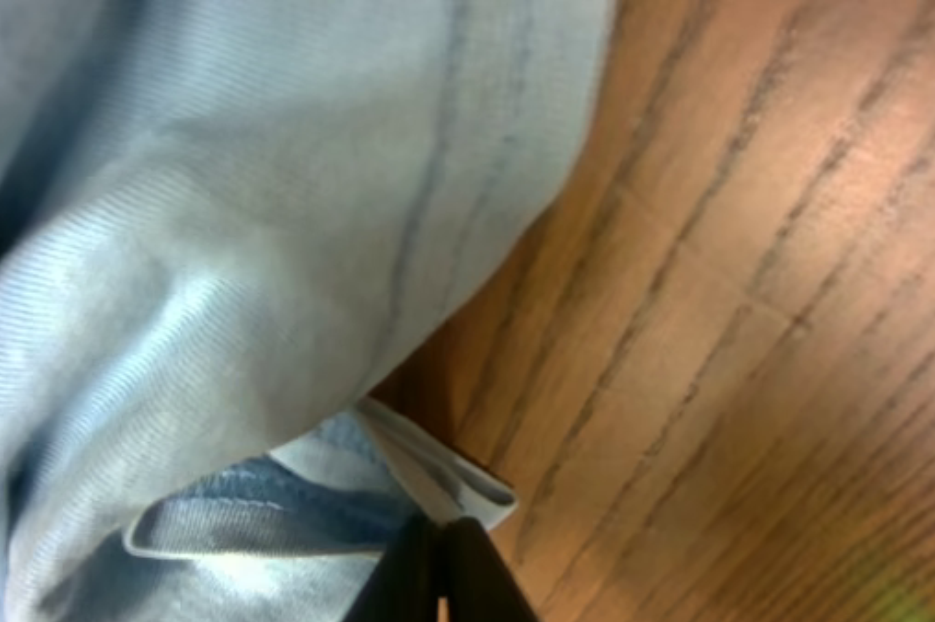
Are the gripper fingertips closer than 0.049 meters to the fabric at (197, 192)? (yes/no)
no
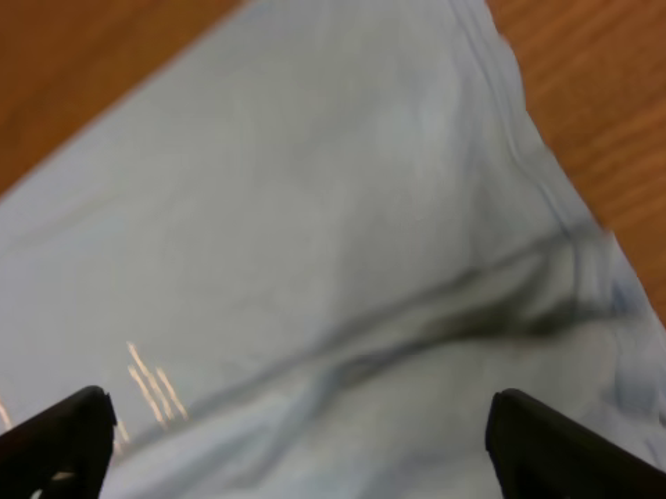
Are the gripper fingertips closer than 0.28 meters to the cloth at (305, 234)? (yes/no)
yes
